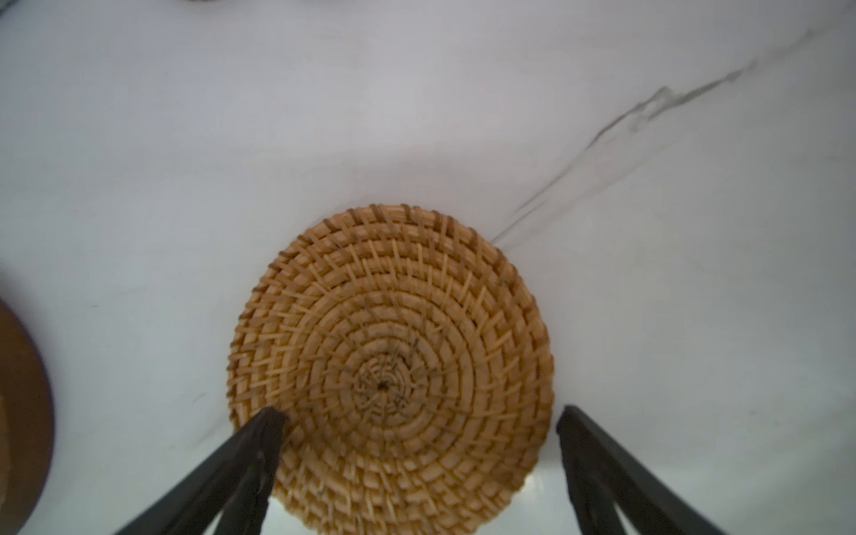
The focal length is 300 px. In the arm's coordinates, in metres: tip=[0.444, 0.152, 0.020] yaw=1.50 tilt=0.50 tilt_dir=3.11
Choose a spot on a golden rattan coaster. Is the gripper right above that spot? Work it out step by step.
Golden rattan coaster: pixel (392, 369)
Going straight down, the gripper lands at: (420, 427)
Gap right in the picture ≈ -0.009 m
Gap up in the picture ≈ 0.017 m
Picture right, in the arm's axes = (cos(yaw), sin(yaw)) = (cos(1.50), sin(1.50)) = (0.071, 0.997)
Picture up, in the arm's axes = (-sin(yaw), cos(yaw)) = (-0.997, 0.071)
Move = gap right * picture right + gap up * picture up = -0.009 * (0.071, 0.997) + 0.017 * (-0.997, 0.071) = (-0.018, -0.008) m
Target = tip + move = (0.444, 0.152) + (-0.018, -0.008) = (0.426, 0.144) m
Distance to move = sqrt((-0.018)^2 + (-0.008)^2) = 0.01970 m
Lined up (within 0.02 m)? 0.01970 < 0.02, so yes
